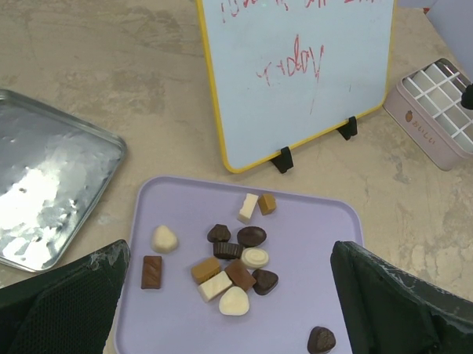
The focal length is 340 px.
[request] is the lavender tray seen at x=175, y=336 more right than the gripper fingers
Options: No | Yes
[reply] No
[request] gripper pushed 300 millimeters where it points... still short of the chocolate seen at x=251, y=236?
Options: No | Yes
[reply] No
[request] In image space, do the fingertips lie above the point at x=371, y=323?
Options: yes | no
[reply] yes
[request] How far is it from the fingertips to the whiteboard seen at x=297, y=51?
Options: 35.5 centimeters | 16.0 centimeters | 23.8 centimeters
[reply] 35.5 centimeters
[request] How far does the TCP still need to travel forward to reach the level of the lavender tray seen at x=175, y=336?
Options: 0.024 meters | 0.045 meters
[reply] 0.045 meters
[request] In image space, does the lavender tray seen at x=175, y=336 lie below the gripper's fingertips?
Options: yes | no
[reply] yes
